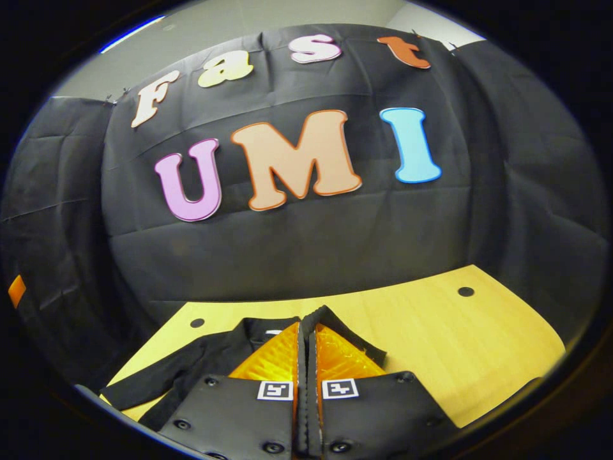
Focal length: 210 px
(1) Okay, the spot at pixel x=199, y=143 versus the black garment at pixel x=195, y=364: which one's closer to the camera?
Solution: The black garment at pixel x=195, y=364.
(2) how far is it the black garment at pixel x=195, y=364 to the wooden table at pixel x=439, y=339
Solution: 0.569m.
(3) Checking: how far is the spot at pixel x=409, y=332 from my camera right now?
Solution: 0.394m.
(4) Please verify whether the lens is less than 0.8m from the wooden table at pixel x=439, y=339. Reply YES or NO.
Solution: YES.
(5) What is the depth value of the spot at pixel x=311, y=138?
Solution: 0.612m.
(6) What distance separates the spot at pixel x=465, y=222 from the spot at pixel x=199, y=143?
Solution: 1.019m.
(7) Please tell me the depth of the spot at pixel x=168, y=188 as seen from the camera.
Solution: 0.646m.
(8) Estimate how far the spot at pixel x=385, y=313 lies from the spot at pixel x=168, y=188 in the physical scene.
Solution: 0.858m.
